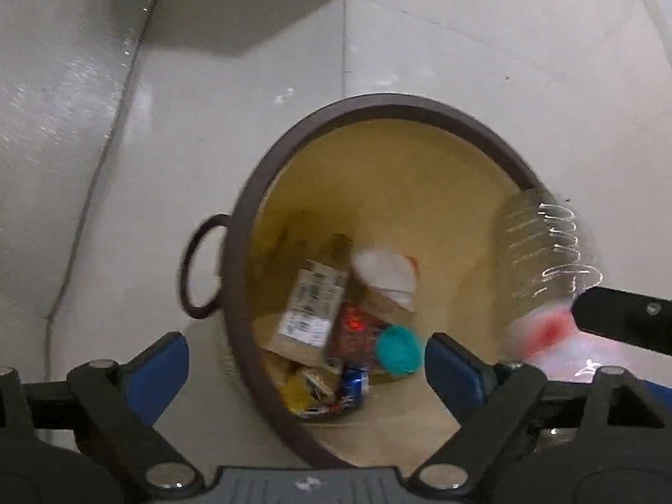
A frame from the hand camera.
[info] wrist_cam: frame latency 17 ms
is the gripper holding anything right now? nothing between its fingers
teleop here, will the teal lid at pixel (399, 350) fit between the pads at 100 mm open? yes
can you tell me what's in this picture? a gripper is over a round tub with a dark rim and a yellowish inside, holding some small packages and a teal round item, with a blurry clear plastic container at the right on a pale floor.
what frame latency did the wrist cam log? 17 ms
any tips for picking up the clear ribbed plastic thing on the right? grip it gently around its side, since thin plastic like that can crush easily.
